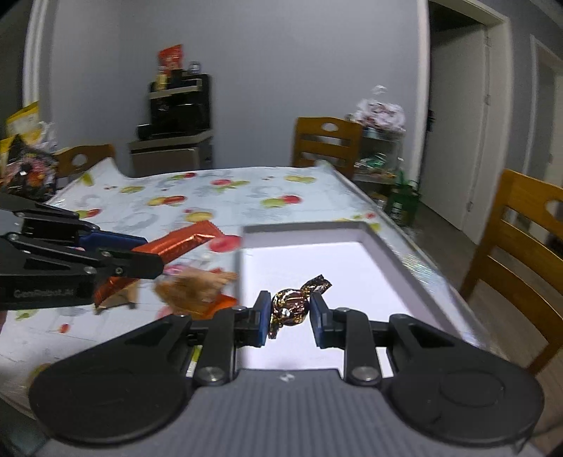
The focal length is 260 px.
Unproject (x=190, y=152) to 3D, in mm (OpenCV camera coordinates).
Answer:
(-485, -418, 1212)

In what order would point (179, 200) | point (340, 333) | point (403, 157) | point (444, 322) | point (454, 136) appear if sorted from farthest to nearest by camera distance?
point (454, 136)
point (403, 157)
point (179, 200)
point (444, 322)
point (340, 333)

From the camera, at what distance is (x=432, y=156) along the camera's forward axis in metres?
2.518

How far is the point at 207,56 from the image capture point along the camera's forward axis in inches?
50.66

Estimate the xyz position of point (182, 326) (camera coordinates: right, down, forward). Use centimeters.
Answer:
(-3.5, 3.1, 7.9)

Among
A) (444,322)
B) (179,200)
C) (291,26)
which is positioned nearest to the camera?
(444,322)

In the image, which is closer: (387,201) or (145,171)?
(145,171)

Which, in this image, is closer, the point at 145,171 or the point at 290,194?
the point at 290,194

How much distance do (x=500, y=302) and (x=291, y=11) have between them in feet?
7.624

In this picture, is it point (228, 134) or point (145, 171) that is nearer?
point (145, 171)

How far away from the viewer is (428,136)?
249.9cm

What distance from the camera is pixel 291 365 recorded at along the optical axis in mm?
221

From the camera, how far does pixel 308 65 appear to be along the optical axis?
1339mm

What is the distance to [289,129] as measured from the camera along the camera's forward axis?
60.58 inches

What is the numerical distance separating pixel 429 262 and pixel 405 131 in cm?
154.3

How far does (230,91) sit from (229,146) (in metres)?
0.362

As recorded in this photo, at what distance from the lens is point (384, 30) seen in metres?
1.204

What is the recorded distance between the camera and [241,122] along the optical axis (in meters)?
1.506

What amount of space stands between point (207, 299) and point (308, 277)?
0.140m

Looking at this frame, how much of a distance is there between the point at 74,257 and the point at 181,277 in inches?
5.52

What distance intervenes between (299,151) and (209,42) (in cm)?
93.4

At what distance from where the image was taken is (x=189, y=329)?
0.082 meters

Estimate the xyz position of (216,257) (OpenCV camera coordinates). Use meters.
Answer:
(-0.107, 0.034, 0.387)
